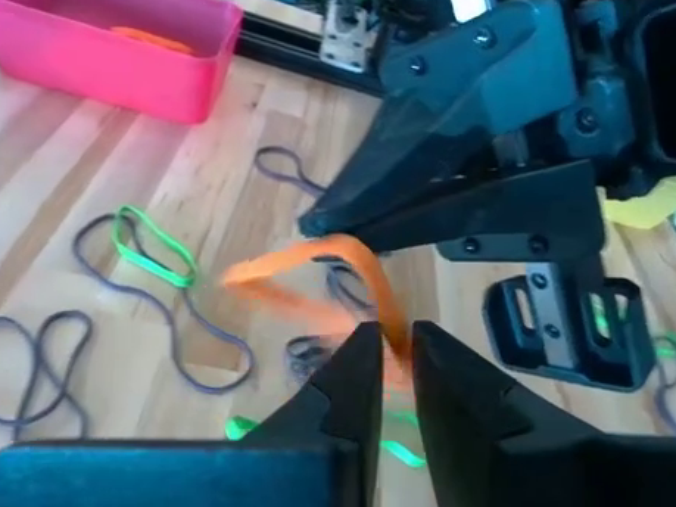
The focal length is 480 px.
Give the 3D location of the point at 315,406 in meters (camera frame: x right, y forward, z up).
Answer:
(-0.003, 0.065, -0.021)

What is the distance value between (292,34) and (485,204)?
1.655ft

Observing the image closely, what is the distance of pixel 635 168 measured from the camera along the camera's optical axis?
0.139 meters

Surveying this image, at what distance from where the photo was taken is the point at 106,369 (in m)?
0.259

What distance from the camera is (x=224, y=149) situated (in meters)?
0.413

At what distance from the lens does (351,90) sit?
54.6cm

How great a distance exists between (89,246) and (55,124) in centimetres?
13.2

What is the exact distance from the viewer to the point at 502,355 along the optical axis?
18.8 centimetres

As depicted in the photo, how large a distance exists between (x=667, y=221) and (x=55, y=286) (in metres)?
0.613

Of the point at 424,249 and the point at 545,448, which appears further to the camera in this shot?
the point at 424,249

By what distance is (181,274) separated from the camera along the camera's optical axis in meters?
0.313

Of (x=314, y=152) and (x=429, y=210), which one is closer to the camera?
(x=429, y=210)

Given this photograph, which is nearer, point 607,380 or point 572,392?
point 607,380

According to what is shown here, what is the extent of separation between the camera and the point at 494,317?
0.187m

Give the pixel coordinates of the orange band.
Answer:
[391, 324]

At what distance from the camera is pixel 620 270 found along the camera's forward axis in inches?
17.70

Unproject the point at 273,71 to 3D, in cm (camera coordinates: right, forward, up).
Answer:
(-7.0, 52.7, 19.8)

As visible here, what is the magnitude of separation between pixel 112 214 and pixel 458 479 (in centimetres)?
31.6
